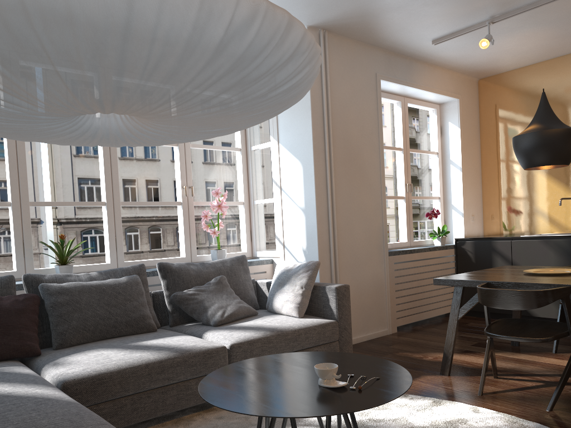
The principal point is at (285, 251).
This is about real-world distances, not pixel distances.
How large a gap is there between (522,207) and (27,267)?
5123mm

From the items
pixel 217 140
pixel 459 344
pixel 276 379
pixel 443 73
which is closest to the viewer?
pixel 276 379

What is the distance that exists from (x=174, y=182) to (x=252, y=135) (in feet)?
119

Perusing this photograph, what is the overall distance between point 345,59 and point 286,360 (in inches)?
126

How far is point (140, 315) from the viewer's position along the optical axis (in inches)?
129

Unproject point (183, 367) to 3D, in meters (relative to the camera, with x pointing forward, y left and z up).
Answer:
(2.75, 0.57, -0.65)

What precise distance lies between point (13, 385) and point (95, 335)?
848 millimetres

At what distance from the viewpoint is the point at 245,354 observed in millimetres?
3027

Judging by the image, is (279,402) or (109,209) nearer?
(279,402)

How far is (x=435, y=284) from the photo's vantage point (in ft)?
11.4

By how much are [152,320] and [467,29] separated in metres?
3.66

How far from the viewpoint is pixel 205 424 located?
275 cm

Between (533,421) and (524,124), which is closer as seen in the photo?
(533,421)

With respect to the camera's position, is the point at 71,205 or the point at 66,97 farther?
the point at 71,205

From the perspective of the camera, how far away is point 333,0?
373 centimetres

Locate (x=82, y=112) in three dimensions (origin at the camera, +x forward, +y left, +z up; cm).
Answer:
(147, 60, 41)

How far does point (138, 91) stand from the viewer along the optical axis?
51.7 inches

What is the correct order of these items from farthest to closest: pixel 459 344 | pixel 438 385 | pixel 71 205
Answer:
pixel 459 344 → pixel 71 205 → pixel 438 385

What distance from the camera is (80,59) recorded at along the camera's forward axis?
1146 millimetres

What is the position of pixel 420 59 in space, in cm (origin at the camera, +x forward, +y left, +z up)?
(515, -141, 200)

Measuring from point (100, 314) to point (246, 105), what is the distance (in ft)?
6.76

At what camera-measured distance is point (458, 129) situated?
574cm

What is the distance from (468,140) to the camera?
586 cm
